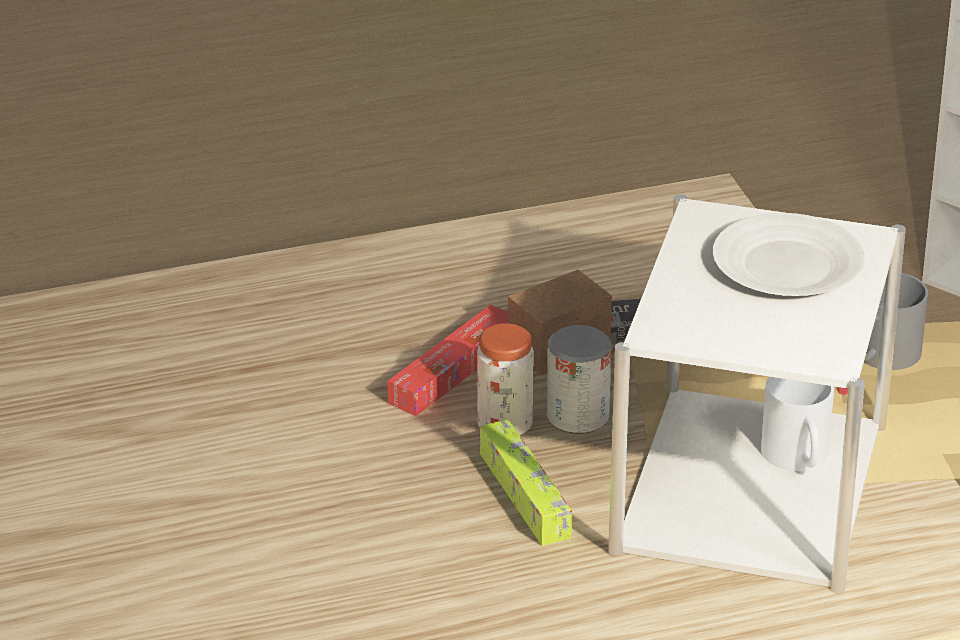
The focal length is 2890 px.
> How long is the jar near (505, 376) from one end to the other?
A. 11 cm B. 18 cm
A
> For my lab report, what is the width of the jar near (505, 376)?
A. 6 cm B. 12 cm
A
